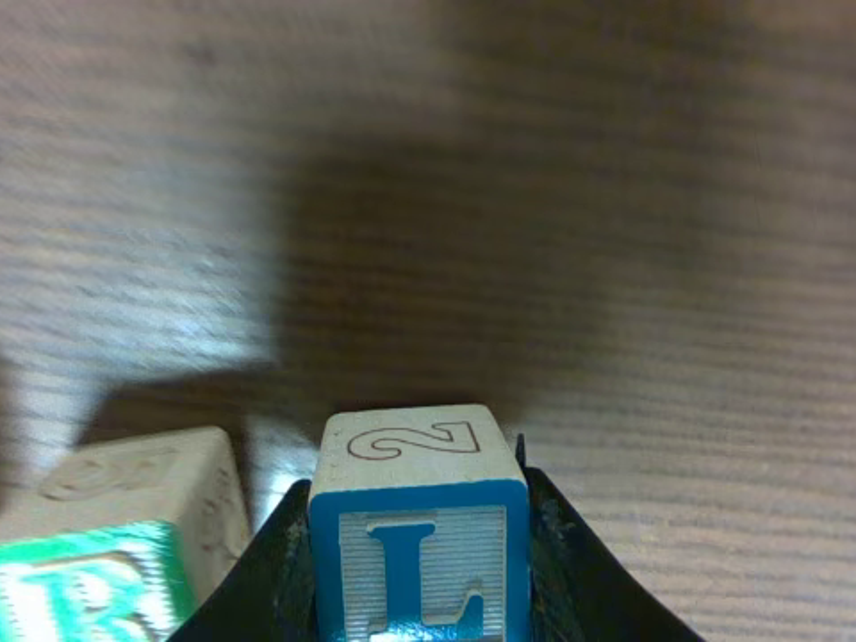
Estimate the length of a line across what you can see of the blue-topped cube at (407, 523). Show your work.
Actual size ≈ 2.8 cm
Edges: (311, 524), (528, 522)
Size in pixels = √((528 - 311)² + (524 - 522)²) = 217 px
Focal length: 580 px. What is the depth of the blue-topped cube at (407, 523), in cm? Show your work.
Distance from the camera = focal length · actual size / size in pixels = 580 · 2.8 / 217 = 7.5 cm
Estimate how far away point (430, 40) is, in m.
0.095
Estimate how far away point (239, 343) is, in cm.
10.4
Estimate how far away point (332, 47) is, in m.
0.094
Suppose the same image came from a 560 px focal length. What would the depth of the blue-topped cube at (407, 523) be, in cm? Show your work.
Distance from the camera = focal length · actual size / size in pixels = 560 · 2.8 / 217 = 7.2 cm
